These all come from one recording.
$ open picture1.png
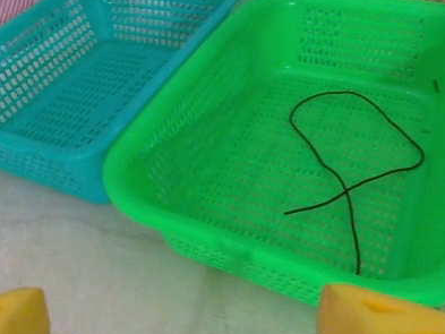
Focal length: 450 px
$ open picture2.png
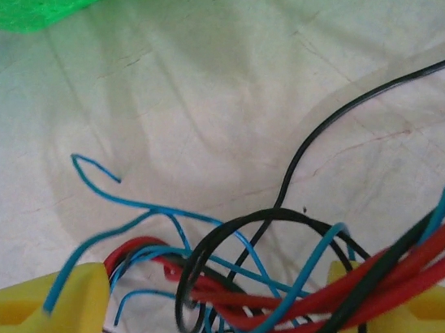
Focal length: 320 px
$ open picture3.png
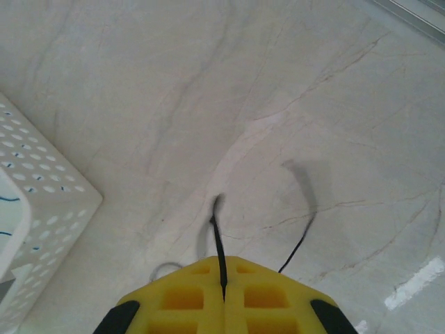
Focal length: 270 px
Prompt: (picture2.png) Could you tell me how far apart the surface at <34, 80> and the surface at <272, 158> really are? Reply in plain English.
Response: Taking depth into account, the surface at <34, 80> and the surface at <272, 158> are 14.7cm apart.

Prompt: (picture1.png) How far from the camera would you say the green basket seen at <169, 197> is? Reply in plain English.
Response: The green basket seen at <169, 197> is at a depth of 41.3cm.

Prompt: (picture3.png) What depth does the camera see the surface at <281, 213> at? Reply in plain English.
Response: The range from the camera to the surface at <281, 213> is 21.2cm.

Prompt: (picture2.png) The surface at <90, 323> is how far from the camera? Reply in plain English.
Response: The distance between the lens and the surface at <90, 323> is 8.3cm.

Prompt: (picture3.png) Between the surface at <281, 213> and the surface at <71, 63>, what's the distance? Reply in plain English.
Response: The vector from the surface at <281, 213> to the surface at <71, 63> has a length of 25.5cm.

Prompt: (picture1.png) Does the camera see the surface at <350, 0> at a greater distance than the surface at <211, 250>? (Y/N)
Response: Y

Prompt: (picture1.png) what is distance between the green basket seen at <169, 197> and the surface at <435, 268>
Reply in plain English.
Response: Straight-line distance, the green basket seen at <169, 197> to the surface at <435, 268>: 22.3cm.

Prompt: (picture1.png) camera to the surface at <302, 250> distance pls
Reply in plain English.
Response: The photo places the surface at <302, 250> at a depth of 38.4cm.

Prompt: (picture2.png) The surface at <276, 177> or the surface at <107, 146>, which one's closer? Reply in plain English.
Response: Comparing the surface at <107, 146> and the surface at <276, 177>, the smaller distance from the camera belongs to the surface at <276, 177>.

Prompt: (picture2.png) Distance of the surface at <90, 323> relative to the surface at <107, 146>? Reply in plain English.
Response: Straight-line distance, the surface at <107, 146> to the surface at <90, 323>: 9.9cm.

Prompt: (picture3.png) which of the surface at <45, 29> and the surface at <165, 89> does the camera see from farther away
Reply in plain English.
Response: Between the surface at <45, 29> and the surface at <165, 89>, the more distant from the lens is the surface at <45, 29>.

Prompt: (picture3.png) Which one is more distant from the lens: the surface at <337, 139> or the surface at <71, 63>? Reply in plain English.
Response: Of the surface at <337, 139> and the surface at <71, 63>, the more distant from the viewpoint is the surface at <71, 63>.

